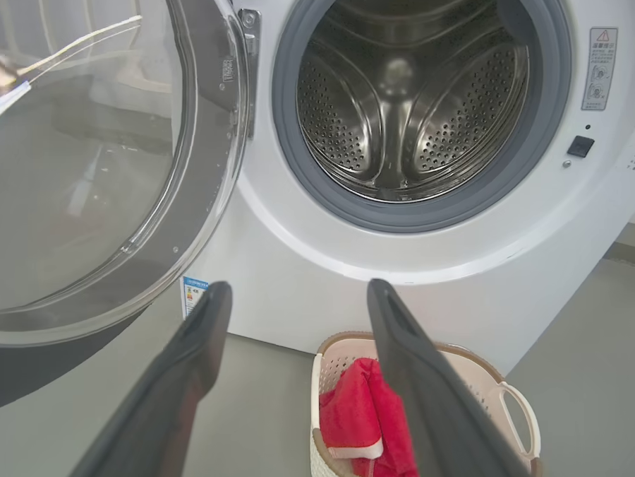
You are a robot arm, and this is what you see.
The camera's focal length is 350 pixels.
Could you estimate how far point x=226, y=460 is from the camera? 47.5 cm
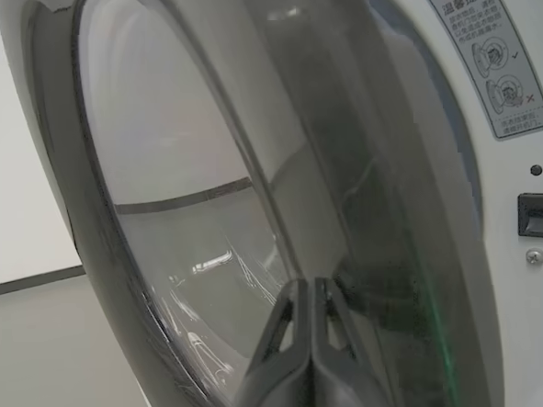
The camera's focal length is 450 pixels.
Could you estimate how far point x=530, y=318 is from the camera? 22.5 cm
